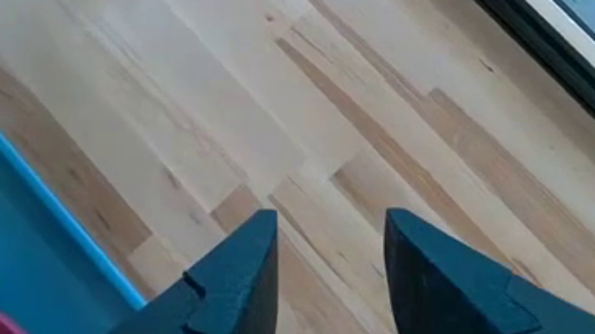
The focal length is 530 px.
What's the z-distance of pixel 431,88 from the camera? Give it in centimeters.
Approx. 42.5cm.

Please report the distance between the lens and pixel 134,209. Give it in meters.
Approx. 0.435m.

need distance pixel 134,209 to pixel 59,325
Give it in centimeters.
Approx. 11.1cm.

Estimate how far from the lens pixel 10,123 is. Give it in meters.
Approx. 0.443m.

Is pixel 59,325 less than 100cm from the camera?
Yes.

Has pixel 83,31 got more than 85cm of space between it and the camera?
No.

